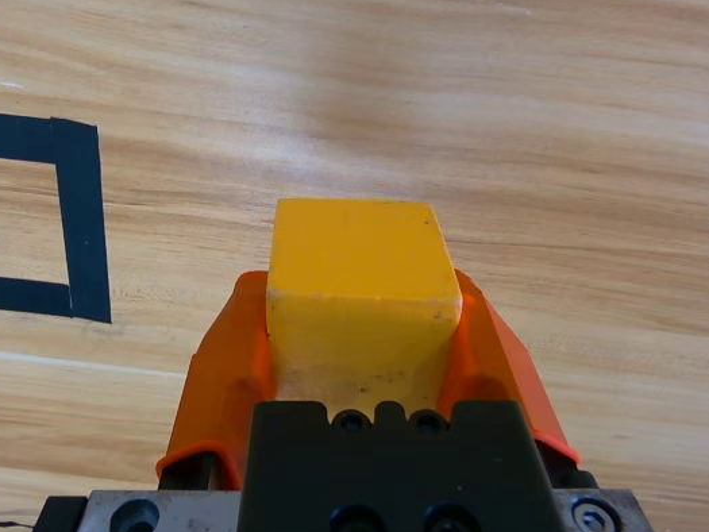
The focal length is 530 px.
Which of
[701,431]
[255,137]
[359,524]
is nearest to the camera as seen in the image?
[359,524]

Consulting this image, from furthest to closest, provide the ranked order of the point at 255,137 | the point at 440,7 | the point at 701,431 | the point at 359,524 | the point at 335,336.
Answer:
the point at 701,431
the point at 255,137
the point at 440,7
the point at 335,336
the point at 359,524

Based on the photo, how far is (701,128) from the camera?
0.221 meters

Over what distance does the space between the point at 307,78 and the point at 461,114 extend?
0.210 ft

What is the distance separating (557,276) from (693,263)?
0.205 feet

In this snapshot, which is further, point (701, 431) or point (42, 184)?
point (701, 431)

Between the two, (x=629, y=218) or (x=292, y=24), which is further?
(x=629, y=218)

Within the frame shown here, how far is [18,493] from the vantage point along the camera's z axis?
326mm

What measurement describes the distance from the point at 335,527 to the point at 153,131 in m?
0.193

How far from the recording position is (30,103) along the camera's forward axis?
211 mm

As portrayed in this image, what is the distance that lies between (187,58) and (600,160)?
0.176 m

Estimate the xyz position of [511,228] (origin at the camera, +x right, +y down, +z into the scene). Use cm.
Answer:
(7.0, -1.7, 24.2)

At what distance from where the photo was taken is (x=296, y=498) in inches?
2.77

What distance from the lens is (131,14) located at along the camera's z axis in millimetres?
196

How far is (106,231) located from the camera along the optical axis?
240 millimetres

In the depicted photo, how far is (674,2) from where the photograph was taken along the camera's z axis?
198 millimetres

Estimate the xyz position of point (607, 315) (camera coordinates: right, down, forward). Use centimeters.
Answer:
(12.4, 2.4, 26.5)

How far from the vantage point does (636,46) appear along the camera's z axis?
0.205 meters

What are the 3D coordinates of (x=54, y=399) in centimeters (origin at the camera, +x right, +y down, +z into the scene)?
(-16.8, 7.5, 28.8)

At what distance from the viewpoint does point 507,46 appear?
0.671 ft

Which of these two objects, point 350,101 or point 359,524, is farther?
point 350,101

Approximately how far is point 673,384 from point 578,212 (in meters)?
0.121

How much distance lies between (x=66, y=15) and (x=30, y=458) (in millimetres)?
257
